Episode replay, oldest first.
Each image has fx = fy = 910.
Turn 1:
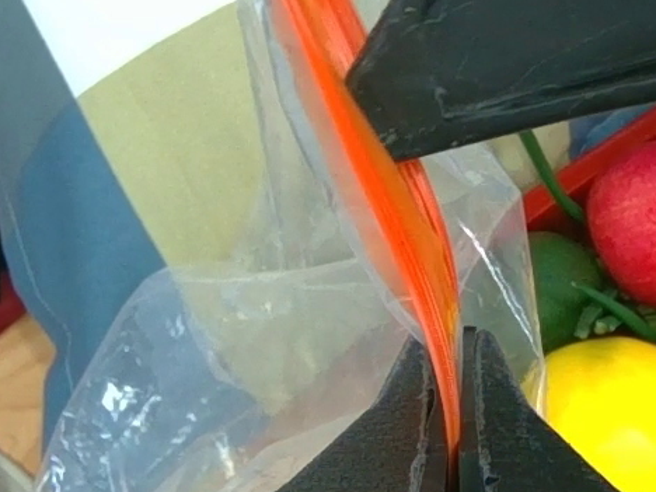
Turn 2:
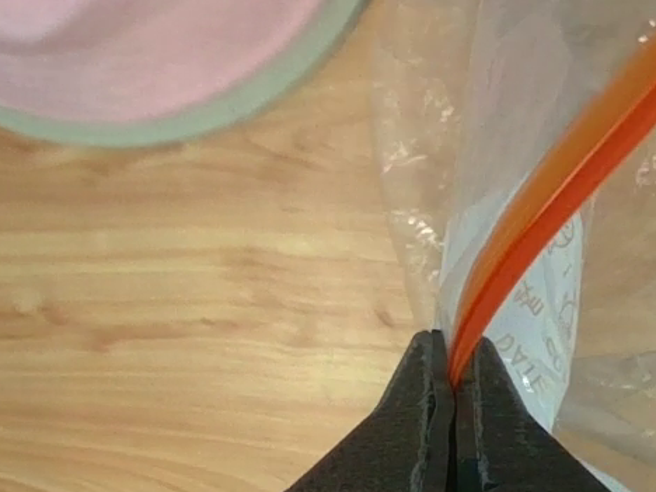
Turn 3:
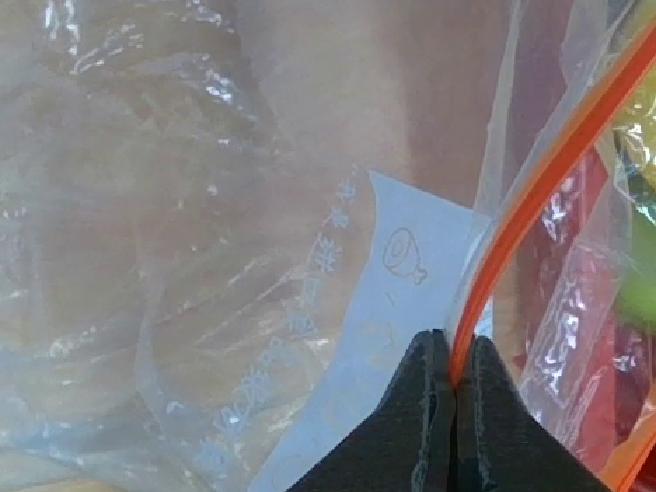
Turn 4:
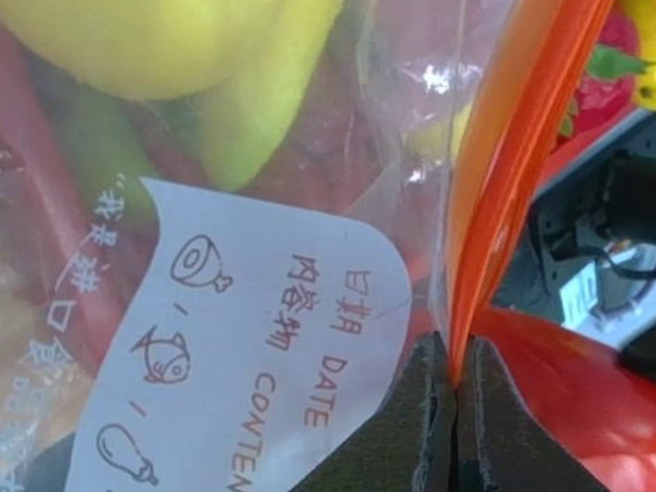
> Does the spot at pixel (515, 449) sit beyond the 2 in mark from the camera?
Yes
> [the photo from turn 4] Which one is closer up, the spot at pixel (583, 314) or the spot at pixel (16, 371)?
The closer one is the spot at pixel (16, 371).
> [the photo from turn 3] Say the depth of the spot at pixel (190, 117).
Estimated at 12.1 in.
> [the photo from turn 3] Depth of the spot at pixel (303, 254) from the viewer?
Around 13.0 in.
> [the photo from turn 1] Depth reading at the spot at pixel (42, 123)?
Somewhere near 16.9 in.
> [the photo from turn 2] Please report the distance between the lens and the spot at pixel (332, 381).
Roughly 16.0 in.
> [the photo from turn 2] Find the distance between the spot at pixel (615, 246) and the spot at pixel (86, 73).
Estimated: 8.9 in.
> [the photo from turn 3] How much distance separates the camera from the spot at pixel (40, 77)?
Around 11.5 in.
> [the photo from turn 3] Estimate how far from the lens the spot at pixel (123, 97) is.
Its depth is about 11.8 in.
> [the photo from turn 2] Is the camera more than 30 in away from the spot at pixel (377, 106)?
No
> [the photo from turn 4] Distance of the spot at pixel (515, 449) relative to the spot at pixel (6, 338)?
Approximately 10.3 in.
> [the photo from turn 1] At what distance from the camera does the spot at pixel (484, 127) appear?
4.5 in or so.
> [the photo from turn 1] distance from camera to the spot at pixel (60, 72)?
Looks like 16.7 in.
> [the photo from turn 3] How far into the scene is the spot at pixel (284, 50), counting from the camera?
Estimated at 12.1 in.
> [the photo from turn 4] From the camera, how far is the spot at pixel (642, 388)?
About 5.9 in from the camera.
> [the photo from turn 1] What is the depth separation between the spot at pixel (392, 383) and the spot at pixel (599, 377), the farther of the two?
9.1 in behind.
